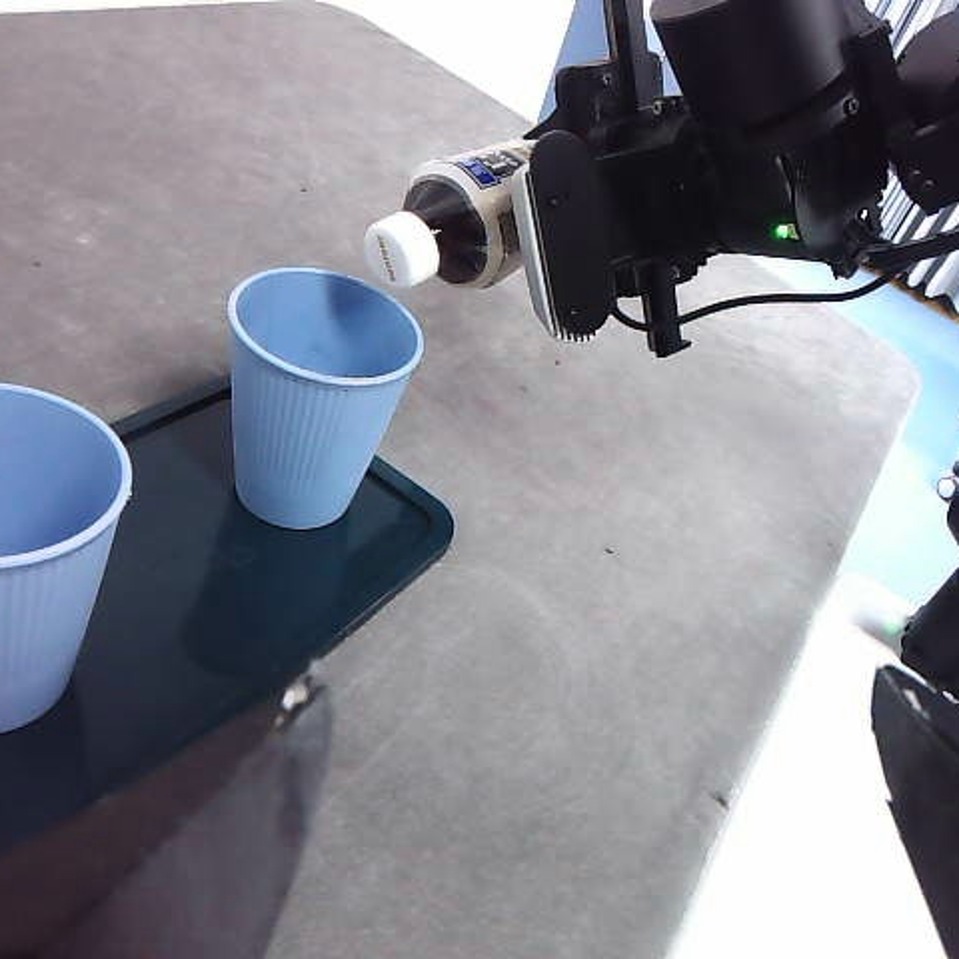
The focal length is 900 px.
**Question:** Which vertical edge of the frame is not the closest one to the dark tray at [220, 604], right or left? Answer in JSON.
**Answer:** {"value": "right"}

**Question:** To approach the dark tray at [220, 604], should a gripper at the image's centre head left or right in the picture? Answer in JSON.
**Answer:** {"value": "left"}

